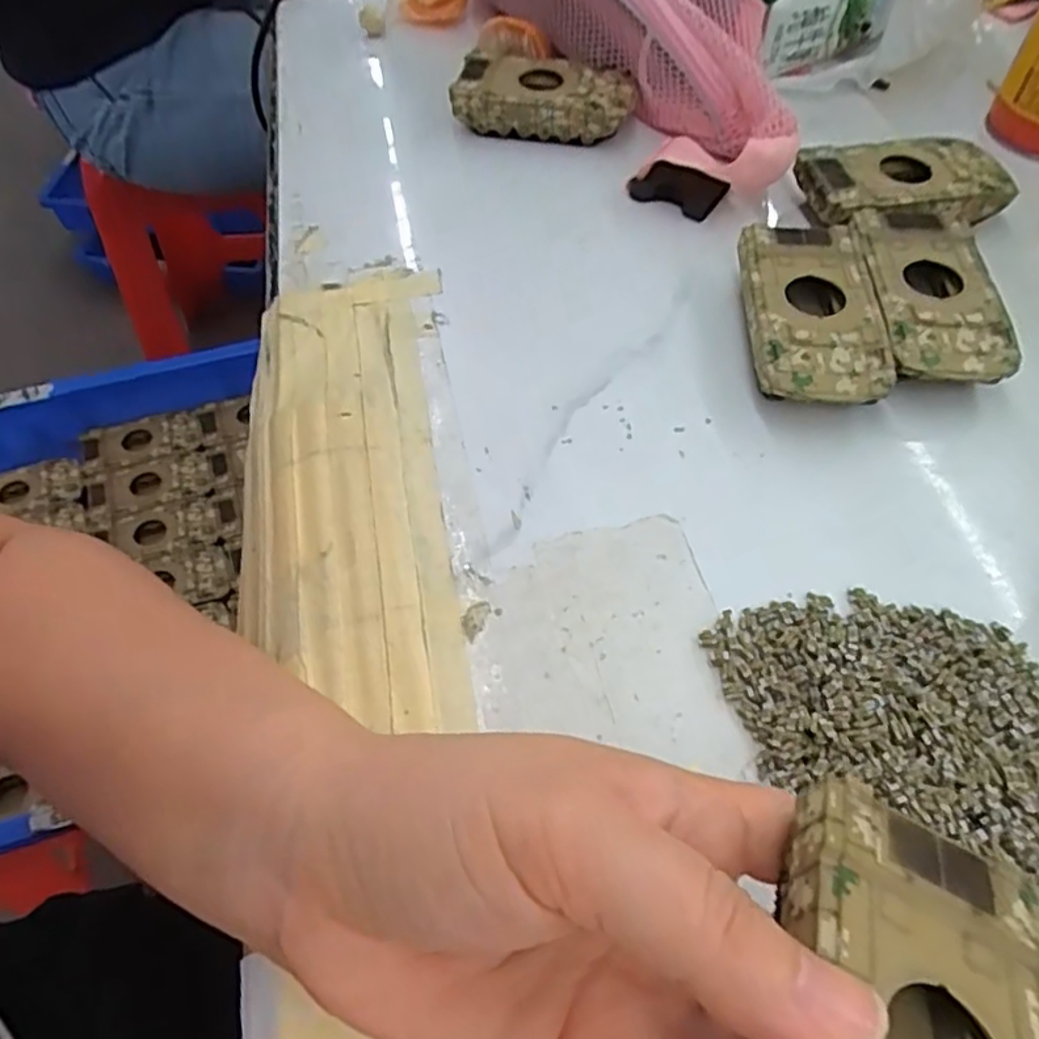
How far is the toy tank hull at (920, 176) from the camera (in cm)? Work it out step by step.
Opposite edges: (796, 180), (1014, 180)
Real span ≈ 10.6 cm
Span in pixels = 1014 − 796 = 218 px
Focal length ≈ 750 px
Distance = focal length × real span / span in pixels = 750 × 10.6 / 218 = 36.5 cm
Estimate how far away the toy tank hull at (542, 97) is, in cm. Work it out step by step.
Opposite edges: (448, 89), (634, 109)
Real span ≈ 10.4 cm
Span in pixels = √((634 − 448)² + (109 − 89)²) = 187 px
Distance = focal length × real span / span in pixels = 750 × 10.4 / 187 = 41.7 cm
